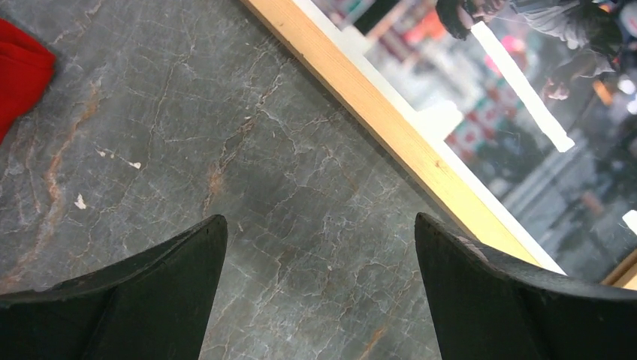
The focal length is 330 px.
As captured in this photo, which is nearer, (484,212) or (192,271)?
(192,271)

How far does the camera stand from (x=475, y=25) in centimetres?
22.5

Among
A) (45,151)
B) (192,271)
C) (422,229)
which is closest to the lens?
(192,271)

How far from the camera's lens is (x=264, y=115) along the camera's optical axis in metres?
0.230

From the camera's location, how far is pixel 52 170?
225 mm

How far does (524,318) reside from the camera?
0.221 ft

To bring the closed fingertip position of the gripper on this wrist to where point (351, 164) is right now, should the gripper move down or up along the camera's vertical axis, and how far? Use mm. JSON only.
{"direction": "up", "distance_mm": 31}

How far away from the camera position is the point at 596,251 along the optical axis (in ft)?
0.796

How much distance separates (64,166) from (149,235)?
0.075 metres

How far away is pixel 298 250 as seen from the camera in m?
0.240

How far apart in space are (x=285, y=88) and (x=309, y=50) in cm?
3.3

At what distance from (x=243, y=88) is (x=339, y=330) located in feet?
0.632

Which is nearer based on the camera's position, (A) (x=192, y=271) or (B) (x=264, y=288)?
(A) (x=192, y=271)

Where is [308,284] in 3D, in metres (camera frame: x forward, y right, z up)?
(0.242, -0.011, -0.077)

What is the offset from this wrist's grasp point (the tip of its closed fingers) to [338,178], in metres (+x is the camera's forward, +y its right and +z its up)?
(0.088, 0.013, 0.020)

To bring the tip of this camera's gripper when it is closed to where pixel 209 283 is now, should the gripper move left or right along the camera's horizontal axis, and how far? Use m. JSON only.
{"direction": "left", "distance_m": 0.042}

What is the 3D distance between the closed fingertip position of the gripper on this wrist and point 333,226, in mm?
92

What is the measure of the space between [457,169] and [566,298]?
18.4 cm

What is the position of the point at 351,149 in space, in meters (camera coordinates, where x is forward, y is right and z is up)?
(0.236, 0.021, 0.023)

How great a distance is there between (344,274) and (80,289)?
19.1 centimetres

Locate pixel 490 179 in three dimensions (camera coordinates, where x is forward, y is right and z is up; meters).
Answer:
(0.236, 0.122, 0.001)

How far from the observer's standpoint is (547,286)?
6.9 centimetres

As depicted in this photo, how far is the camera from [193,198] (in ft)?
0.761

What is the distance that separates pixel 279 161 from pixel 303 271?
8.3 centimetres

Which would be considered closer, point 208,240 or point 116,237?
point 208,240

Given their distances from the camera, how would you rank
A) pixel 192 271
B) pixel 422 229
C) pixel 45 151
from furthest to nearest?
1. pixel 45 151
2. pixel 422 229
3. pixel 192 271

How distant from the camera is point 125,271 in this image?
8.4 centimetres
